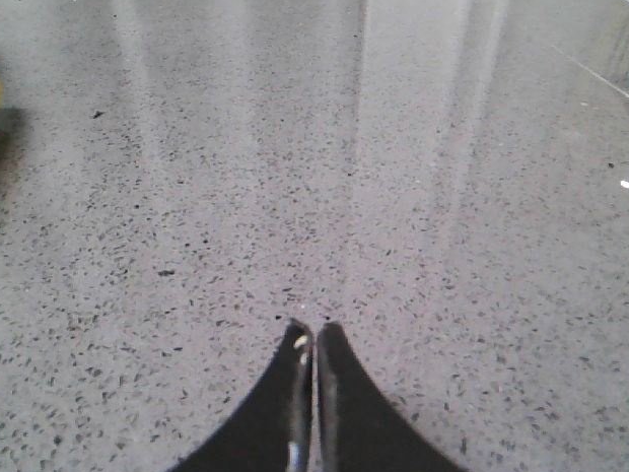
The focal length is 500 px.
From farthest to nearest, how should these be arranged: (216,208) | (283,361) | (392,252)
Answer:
(216,208) > (392,252) > (283,361)

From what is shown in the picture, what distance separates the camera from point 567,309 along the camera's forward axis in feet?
0.610

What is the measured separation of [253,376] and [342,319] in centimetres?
3.8

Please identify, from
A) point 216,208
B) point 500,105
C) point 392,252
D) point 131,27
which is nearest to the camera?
point 392,252

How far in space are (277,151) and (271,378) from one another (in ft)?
0.653

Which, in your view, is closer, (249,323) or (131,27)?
(249,323)

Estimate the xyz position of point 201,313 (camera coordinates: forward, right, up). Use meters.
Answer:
(0.180, -0.041, -0.028)

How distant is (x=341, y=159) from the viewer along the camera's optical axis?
0.881ft

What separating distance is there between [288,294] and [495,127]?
0.621 feet

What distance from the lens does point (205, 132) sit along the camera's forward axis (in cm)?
28.9

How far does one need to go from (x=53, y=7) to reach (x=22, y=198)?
0.348 metres

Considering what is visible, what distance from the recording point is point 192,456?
68 millimetres

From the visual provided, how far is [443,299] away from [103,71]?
300mm

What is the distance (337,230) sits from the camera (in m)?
0.219

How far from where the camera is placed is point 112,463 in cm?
13.7

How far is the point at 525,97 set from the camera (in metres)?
0.341

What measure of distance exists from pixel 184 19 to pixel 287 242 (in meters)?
0.345

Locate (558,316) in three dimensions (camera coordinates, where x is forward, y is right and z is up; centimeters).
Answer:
(18.3, 8.9, -2.9)

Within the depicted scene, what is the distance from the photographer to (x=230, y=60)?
0.385 metres

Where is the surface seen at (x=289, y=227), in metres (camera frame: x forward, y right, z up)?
(0.220, -0.011, 0.004)

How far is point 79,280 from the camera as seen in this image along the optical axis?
19.1 cm

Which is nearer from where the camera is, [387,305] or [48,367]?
[48,367]

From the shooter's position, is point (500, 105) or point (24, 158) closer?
point (24, 158)
